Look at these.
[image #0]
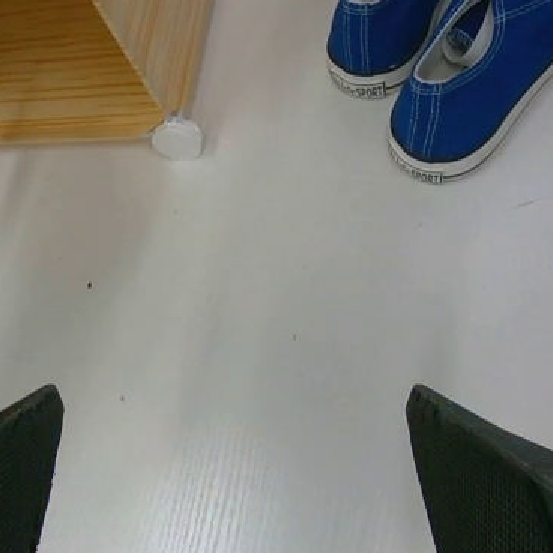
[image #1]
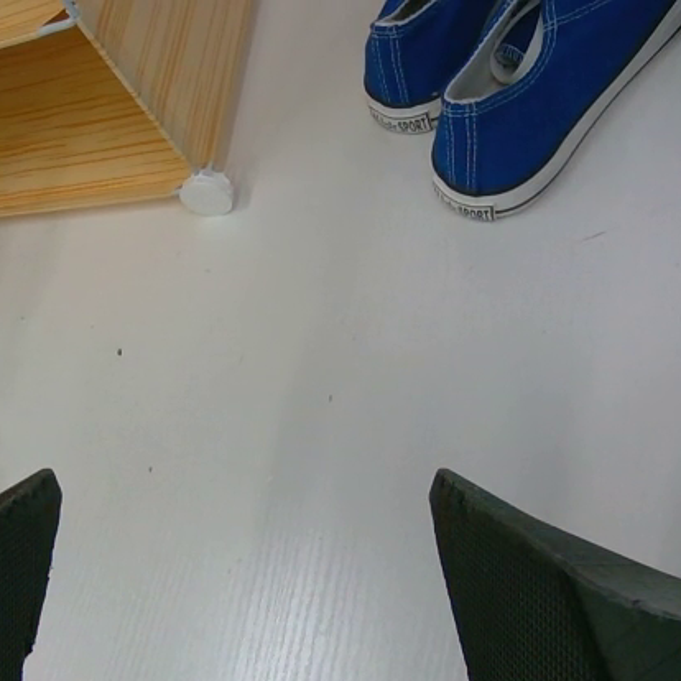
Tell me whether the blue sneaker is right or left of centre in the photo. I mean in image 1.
right
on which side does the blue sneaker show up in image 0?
right
